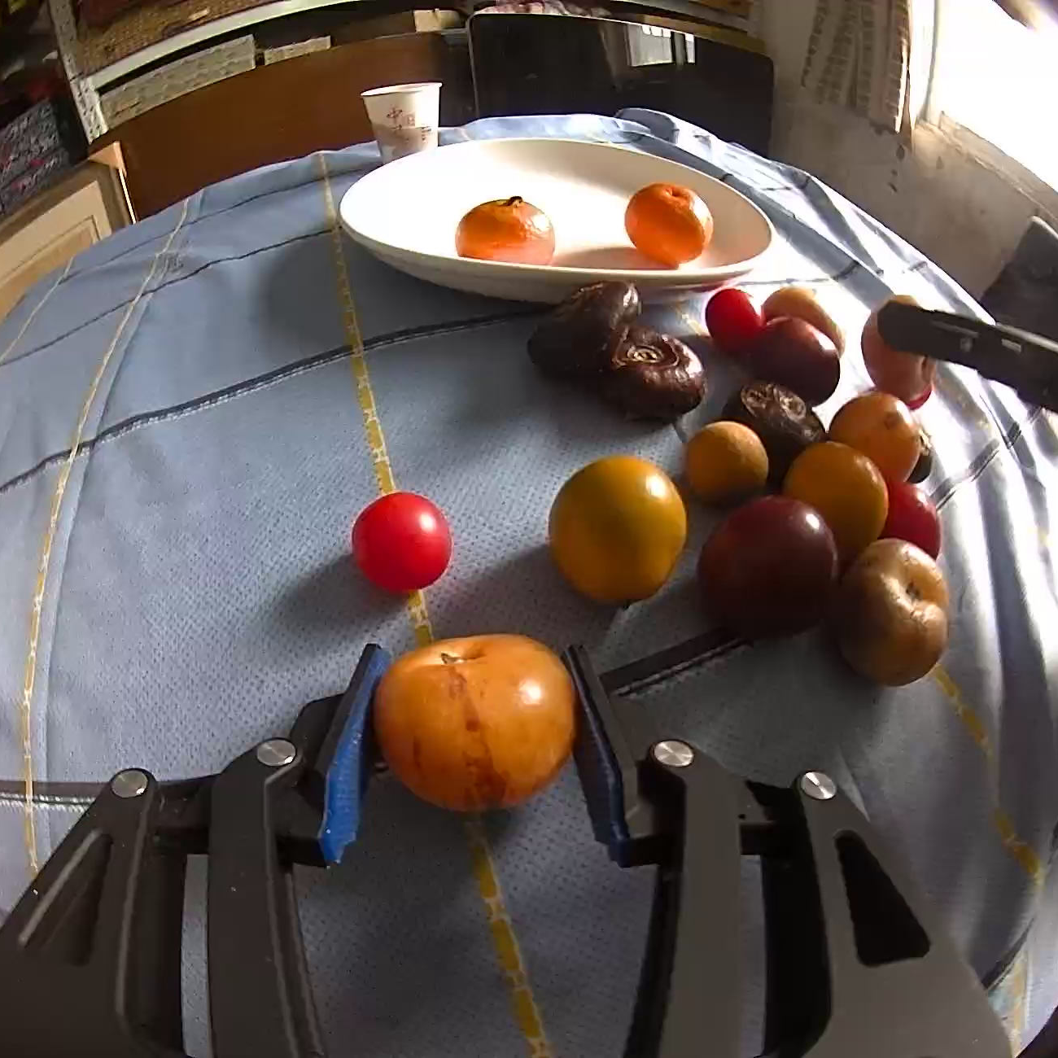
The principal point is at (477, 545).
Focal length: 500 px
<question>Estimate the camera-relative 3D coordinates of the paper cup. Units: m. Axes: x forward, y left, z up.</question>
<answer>(0.319, 0.059, 0.373)</answer>
